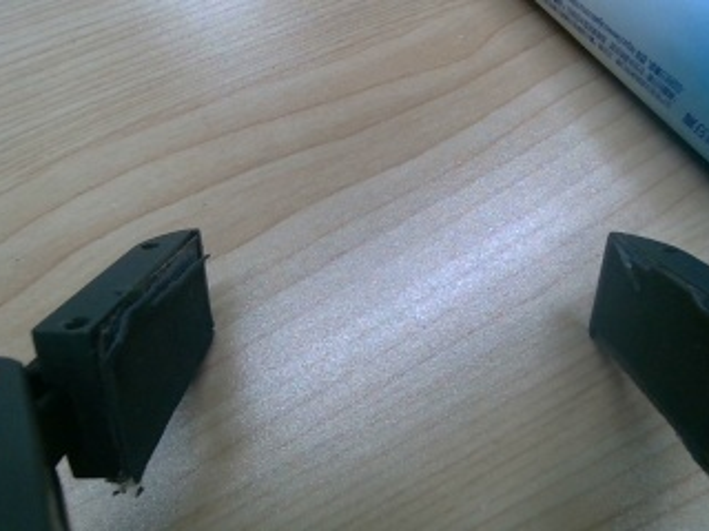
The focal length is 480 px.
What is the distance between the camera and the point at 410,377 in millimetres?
101

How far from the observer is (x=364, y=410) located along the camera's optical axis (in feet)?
0.323

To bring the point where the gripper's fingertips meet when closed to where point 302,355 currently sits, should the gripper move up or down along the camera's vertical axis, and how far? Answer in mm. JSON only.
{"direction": "down", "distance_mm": 24}

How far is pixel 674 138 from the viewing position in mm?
126

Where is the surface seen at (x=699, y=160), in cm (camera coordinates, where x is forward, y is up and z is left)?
(12.3, 2.8, -9.1)

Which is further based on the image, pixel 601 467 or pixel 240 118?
pixel 240 118

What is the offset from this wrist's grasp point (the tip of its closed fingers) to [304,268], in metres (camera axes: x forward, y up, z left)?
(0.004, -0.005, 0.020)

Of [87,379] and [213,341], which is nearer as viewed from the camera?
[87,379]

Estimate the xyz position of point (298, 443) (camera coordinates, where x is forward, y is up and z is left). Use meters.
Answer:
(0.096, -0.036, 0.011)

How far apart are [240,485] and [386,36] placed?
123 millimetres

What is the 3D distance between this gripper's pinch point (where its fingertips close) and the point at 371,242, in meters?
0.008

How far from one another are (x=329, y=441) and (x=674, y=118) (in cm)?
11.4

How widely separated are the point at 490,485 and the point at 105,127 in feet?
0.414

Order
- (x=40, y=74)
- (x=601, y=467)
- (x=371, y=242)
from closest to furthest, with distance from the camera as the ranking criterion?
(x=601, y=467), (x=371, y=242), (x=40, y=74)

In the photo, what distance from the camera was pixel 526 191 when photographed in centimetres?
11.9

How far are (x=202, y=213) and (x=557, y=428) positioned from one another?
93 millimetres

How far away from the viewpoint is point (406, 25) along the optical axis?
0.467 feet

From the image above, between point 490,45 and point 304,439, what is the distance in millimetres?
119

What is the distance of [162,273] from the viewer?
0.263ft

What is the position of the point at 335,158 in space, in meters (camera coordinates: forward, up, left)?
(0.123, 0.027, 0.005)

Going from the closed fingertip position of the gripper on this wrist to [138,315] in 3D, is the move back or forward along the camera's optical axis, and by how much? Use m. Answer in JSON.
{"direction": "back", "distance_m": 0.035}

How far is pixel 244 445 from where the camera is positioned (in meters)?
0.096

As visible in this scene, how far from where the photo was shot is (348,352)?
0.104 metres

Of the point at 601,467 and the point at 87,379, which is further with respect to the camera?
the point at 601,467

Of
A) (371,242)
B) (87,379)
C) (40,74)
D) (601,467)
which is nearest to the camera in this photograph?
(87,379)

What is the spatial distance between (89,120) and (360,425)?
0.105m

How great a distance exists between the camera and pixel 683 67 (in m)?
0.109
